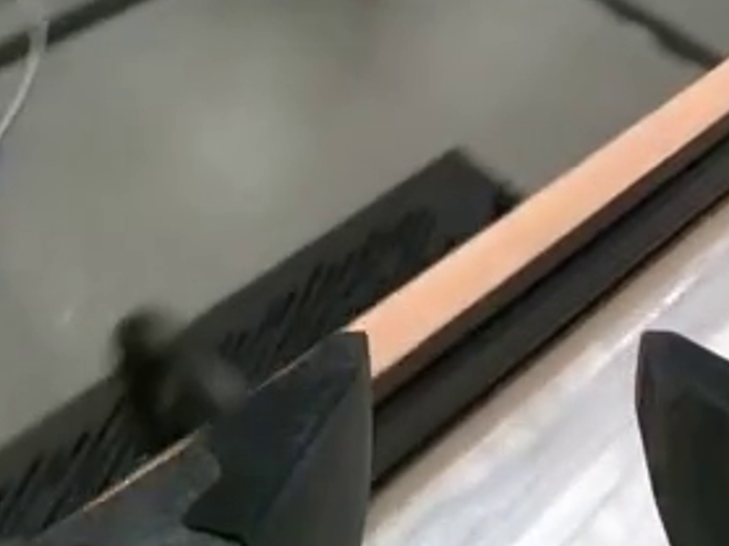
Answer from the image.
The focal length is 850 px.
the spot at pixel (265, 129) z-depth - 1.48 m
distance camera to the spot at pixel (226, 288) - 1.29 m
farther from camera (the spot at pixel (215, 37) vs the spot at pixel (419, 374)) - The spot at pixel (215, 37)
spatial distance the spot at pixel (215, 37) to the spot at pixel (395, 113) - 0.39 m
